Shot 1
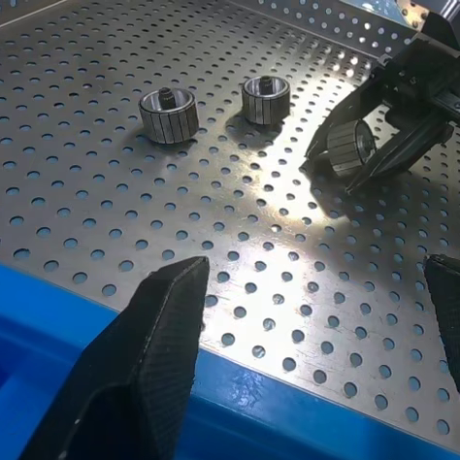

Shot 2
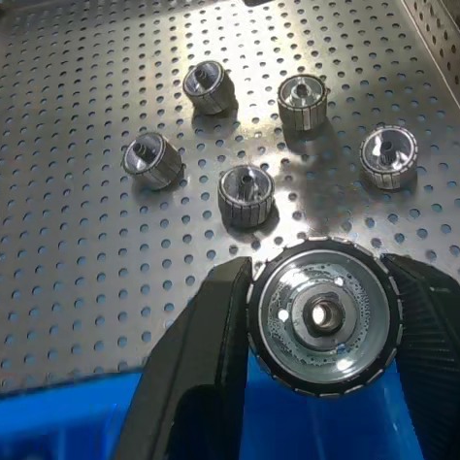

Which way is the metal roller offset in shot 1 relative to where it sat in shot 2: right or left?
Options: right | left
left

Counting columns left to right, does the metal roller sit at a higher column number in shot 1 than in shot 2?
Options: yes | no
no

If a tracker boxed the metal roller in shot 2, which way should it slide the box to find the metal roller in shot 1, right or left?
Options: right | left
left

